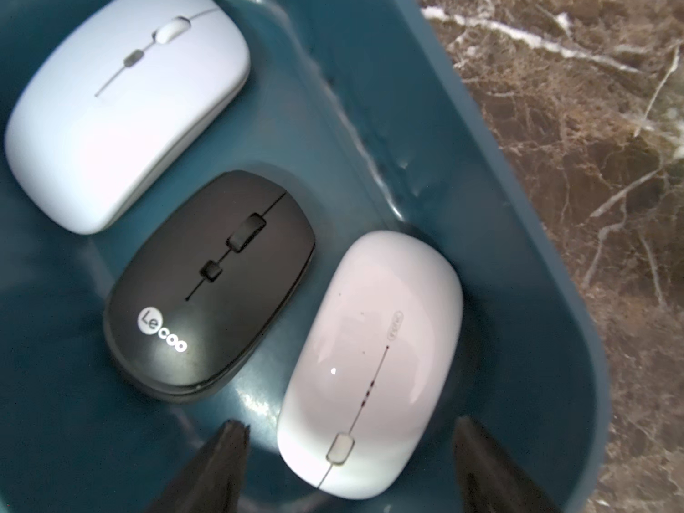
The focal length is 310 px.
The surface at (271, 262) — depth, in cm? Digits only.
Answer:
12.4
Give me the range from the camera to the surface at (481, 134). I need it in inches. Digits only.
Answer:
3.5
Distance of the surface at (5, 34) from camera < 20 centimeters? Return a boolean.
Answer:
true
